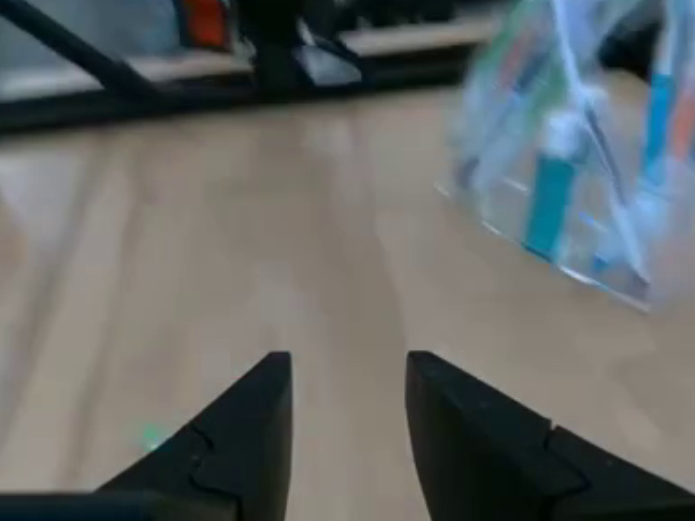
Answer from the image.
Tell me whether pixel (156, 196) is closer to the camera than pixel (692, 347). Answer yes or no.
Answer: No
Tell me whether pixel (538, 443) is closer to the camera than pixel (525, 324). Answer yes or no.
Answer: Yes
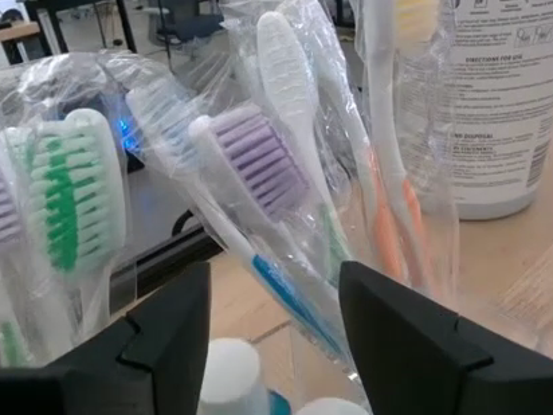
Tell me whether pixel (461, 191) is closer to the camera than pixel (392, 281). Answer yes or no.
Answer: No
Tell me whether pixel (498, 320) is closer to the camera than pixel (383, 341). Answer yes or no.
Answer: No
